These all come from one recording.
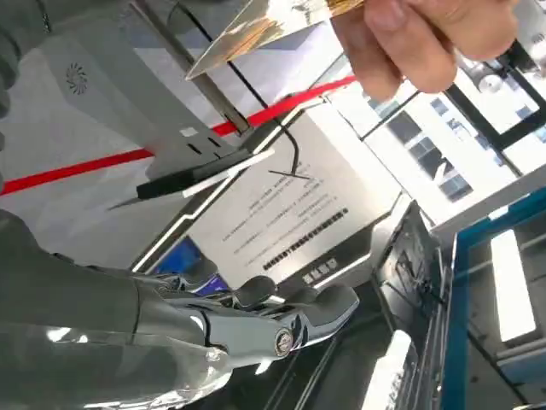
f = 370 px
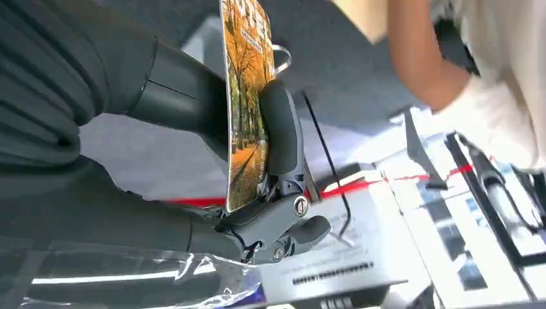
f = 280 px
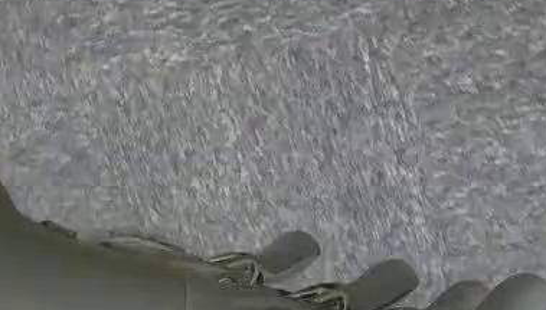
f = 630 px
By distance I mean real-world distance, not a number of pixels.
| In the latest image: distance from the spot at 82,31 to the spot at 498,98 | 1.9 feet |
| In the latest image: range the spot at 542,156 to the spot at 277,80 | 1.1 feet |
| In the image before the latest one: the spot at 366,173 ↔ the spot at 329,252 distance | 5.3 feet |
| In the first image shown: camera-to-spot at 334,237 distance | 17.9 feet |
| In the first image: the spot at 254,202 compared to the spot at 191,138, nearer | The spot at 191,138 |
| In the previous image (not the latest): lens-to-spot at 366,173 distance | 17.2 feet |
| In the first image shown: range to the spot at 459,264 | 12.4 feet |
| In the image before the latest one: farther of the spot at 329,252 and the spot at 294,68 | The spot at 329,252 |
